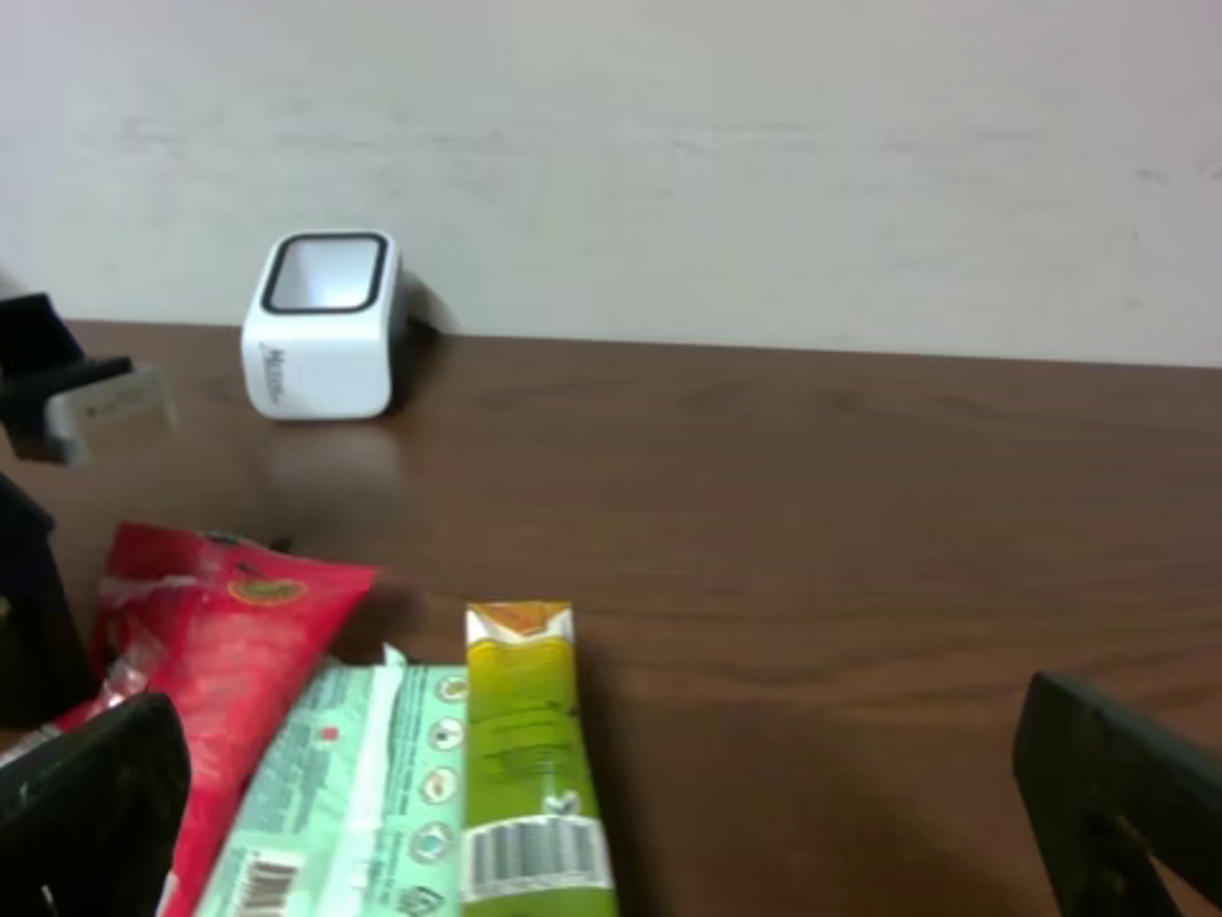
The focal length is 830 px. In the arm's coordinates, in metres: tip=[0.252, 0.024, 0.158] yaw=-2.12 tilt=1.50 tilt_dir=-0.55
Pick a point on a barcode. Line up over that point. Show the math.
Barcode: at (528, 854)
Spot straight below the gripper: below the image
Error right in the image: about -0.016 m
Error up in the image: about 0.063 m
Image right, in the arm's axes = (cos(yaw), sin(yaw)) = (cos(-2.12), sin(-2.12)) = (-0.522, -0.853)
Image up, in the arm's axes = (-sin(yaw), cos(yaw)) = (0.853, -0.522)
Move = error right * image right + error up * image up = -0.016 * (-0.522, -0.853) + 0.063 * (0.853, -0.522) = (0.062, -0.019) m
Goal = tip + move = (0.252, 0.024) + (0.062, -0.019) = (0.314, 0.005) m
Length of the move = sqrt(0.062^2 + (-0.019)^2) = 0.065 m
Already lined up (within 0.02 m)? 0.065 >= 0.02, so no
